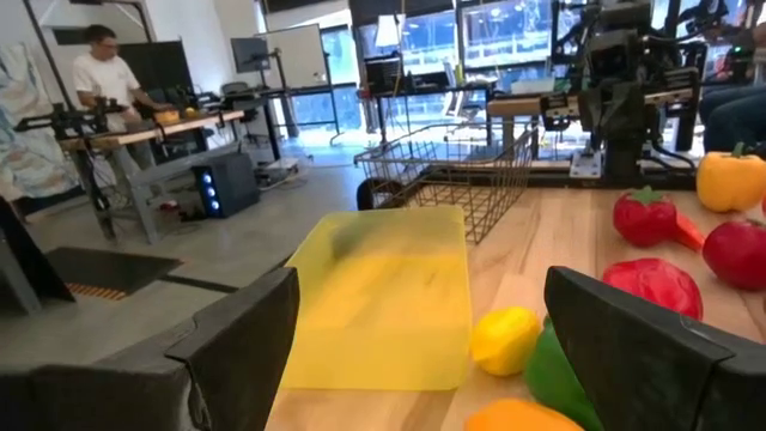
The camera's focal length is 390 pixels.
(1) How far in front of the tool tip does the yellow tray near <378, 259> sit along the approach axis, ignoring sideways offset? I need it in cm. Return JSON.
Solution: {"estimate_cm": 38.7}
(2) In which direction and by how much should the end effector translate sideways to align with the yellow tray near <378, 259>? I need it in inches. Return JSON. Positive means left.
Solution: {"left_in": 0.9}
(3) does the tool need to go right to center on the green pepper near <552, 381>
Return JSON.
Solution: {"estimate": true}
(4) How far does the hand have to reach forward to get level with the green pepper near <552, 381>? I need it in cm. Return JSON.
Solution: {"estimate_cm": 10.1}
